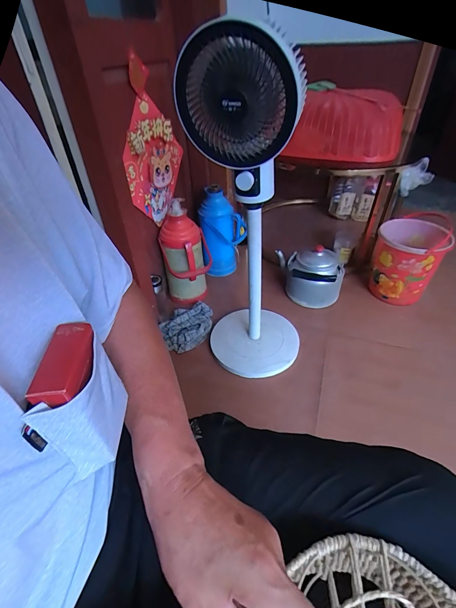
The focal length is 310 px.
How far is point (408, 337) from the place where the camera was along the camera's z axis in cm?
108.8

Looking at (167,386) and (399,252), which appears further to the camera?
(399,252)

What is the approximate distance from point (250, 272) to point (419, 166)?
745 millimetres

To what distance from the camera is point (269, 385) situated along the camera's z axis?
966 millimetres

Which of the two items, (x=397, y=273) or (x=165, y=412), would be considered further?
(x=397, y=273)

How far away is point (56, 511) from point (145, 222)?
0.916 meters

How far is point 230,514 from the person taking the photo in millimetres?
238

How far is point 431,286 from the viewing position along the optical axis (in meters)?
1.249

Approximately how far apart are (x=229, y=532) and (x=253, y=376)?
74.8 centimetres

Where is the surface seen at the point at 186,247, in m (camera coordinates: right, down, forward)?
(-0.140, -0.193, 1.056)

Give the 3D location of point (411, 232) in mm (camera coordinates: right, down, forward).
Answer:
(710, -275, 1200)

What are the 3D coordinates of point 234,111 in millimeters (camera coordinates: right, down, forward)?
(12, -326, 525)

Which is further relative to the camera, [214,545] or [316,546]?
[316,546]

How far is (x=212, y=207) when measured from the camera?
3.892 ft

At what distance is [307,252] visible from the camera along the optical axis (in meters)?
1.201

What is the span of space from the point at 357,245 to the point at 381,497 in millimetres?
1304

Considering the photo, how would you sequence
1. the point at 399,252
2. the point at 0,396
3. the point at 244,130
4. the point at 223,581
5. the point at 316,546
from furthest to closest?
1. the point at 399,252
2. the point at 244,130
3. the point at 316,546
4. the point at 223,581
5. the point at 0,396

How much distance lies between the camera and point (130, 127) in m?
0.856

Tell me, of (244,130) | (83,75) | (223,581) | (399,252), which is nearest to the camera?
(223,581)

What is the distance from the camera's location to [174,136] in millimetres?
1047

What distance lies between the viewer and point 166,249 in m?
1.081

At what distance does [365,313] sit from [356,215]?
2.591 ft

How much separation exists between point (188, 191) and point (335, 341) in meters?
0.796
